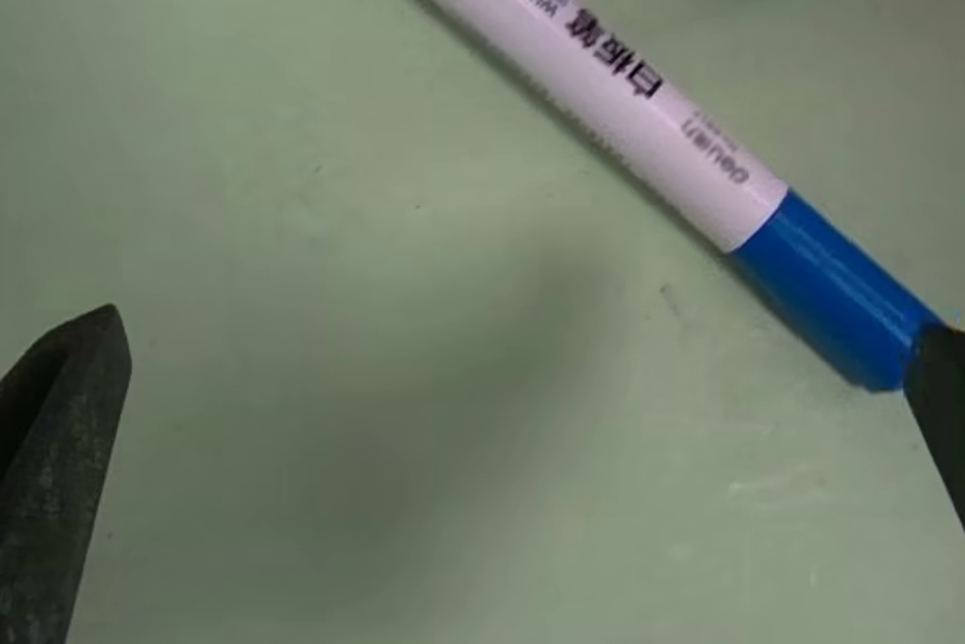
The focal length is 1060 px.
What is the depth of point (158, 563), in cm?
19.0
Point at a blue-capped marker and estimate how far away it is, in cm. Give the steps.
Position in the image: (843, 299)
Endpoints: (570, 115), (630, 48)
Size in the image = √((630 - 570)² + (115 - 48)²) = 90 px
True size ≈ 1.5 cm
Depth = focal length × true size / size in the image = 1060 × 1.5 / 90 = 17.7 cm
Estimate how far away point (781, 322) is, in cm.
19.3
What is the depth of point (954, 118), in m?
0.193
